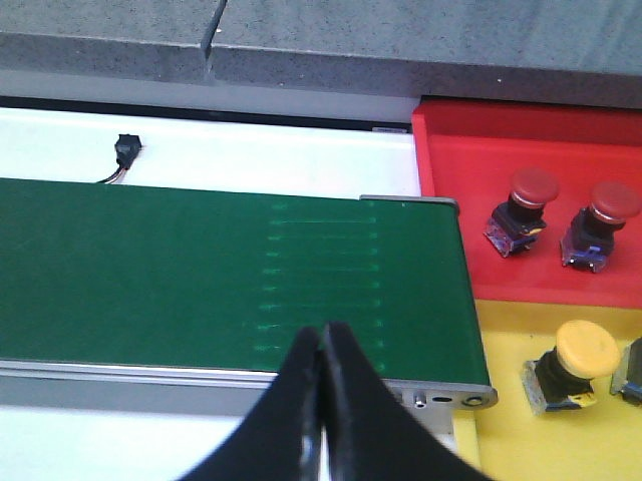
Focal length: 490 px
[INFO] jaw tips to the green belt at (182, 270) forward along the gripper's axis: 21 cm
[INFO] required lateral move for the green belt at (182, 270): left
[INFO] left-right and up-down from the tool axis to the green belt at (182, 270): 10 cm left, 8 cm down
